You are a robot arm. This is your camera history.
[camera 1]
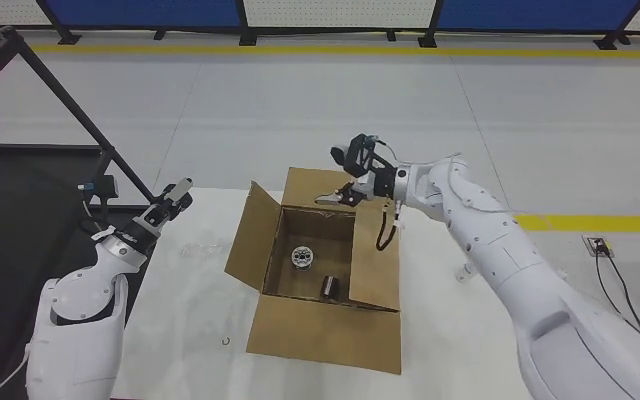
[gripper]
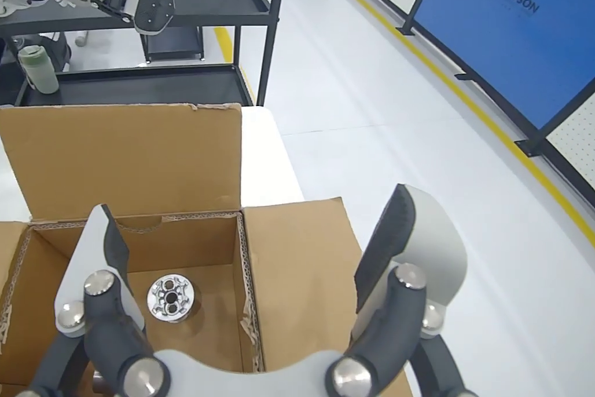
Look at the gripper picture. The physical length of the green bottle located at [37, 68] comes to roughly 16.4 cm.
